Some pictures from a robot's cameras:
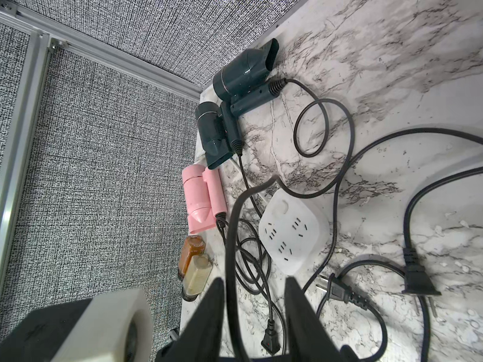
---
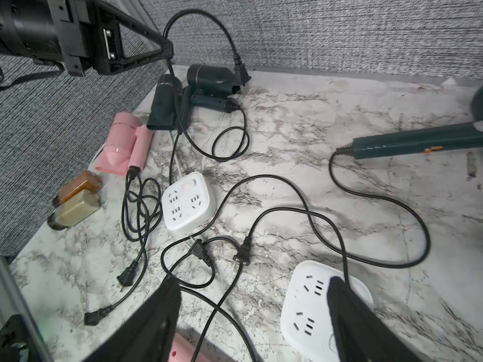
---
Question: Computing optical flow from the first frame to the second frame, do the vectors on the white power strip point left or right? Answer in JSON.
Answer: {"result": "left"}

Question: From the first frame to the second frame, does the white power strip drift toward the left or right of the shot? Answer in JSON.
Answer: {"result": "left"}

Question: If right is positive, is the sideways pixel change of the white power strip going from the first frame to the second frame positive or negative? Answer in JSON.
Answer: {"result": "negative"}

